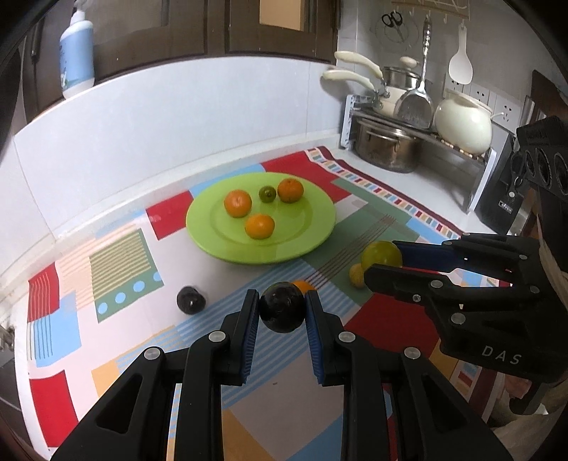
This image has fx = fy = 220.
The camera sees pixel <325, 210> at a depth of 12.4 in.
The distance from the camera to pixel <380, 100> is 16.5 in.
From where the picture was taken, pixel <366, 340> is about 2.9 in away.
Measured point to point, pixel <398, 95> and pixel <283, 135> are 11.9 in apart.
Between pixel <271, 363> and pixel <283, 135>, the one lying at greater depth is pixel <283, 135>.
